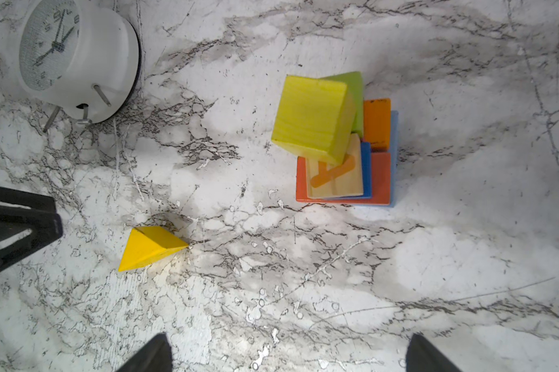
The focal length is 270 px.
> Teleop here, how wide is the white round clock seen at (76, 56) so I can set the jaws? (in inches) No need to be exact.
Around 5 inches
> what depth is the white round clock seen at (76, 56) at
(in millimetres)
Around 239 millimetres
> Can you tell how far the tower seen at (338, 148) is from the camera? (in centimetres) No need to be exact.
Around 12 centimetres
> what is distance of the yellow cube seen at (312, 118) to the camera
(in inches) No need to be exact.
Around 5 inches
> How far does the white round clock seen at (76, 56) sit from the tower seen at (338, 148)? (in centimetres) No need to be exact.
Around 26 centimetres
